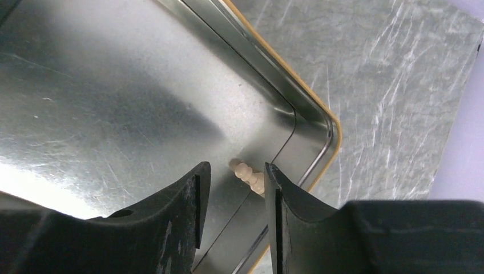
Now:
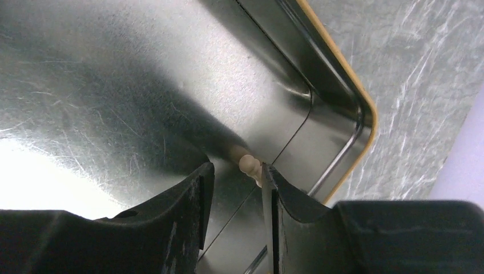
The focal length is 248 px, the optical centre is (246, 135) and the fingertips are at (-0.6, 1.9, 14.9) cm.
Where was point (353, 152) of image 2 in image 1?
[326, 157]
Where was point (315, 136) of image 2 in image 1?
[299, 146]
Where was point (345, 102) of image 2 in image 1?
[317, 117]
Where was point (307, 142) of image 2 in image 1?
[293, 152]
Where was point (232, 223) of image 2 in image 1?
[231, 224]
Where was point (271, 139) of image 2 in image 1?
[263, 150]
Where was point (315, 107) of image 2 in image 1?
[299, 123]
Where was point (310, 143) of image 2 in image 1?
[295, 152]
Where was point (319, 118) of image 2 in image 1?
[302, 132]
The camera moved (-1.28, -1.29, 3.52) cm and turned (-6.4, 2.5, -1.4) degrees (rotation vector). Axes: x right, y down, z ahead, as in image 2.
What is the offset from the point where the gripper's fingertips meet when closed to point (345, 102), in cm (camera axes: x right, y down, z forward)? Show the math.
In image 1: (317, 117)
Lens distortion: small
With the camera's turn undone = (317, 117) rotated by (6.4, -2.5, 1.4) degrees = (307, 91)
Shift in x = 307 - 345 = -38 px
Pixels from centre = 307 - 246 = 61 px
Depth = (focal length × move right - pixels from centre × move ahead) / shift = (248 × (-1.28) - 61 × 3.52) / (-38) = (-317.44 - 214.72) / (-38) = -532.16 / (-38) = 14.0 cm
Right of the camera = (x - centre x) × depth / focal length = (345 - 246) × 14.0 / 248 = 5.6 cm
Down from the camera = (y - centre y) × depth / focal length = (102 - 135) × 14.0 / 248 = -1.9 cm
From the fingertips = (right, down, depth) - fingertips = (5.6, -1.9, 14.0) - (-0.6, 1.9, 14.9) = (6.2, -3.8, -0.9) cm
Between the fingers? no
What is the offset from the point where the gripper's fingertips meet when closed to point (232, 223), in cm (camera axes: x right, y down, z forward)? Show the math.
In image 1: (231, 224)
Lens distortion: small
With the camera's turn undone = (231, 224) rotated by (6.4, -2.5, 1.4) degrees = (219, 194)
Shift in y = 194 - 223 = -29 px
Pixels from centre = 194 - 135 = 59 px
Depth = (focal length × move down - pixels from centre × move ahead) / shift = (248 × (-1.29) - 59 × 3.52) / (-29) = (-319.92 - 207.68) / (-29) = -527.6 / (-29) = 18.2 cm
Right of the camera = (x - centre x) × depth / focal length = (232 - 246) × 18.2 / 248 = -1.0 cm
Down from the camera = (y - centre y) × depth / focal length = (223 - 135) × 18.2 / 248 = 6.5 cm
From the fingertips = (right, down, depth) - fingertips = (-1.0, 6.5, 18.2) - (-0.6, 1.9, 14.9) = (-0.4, 4.6, 3.3) cm
Between the fingers? no
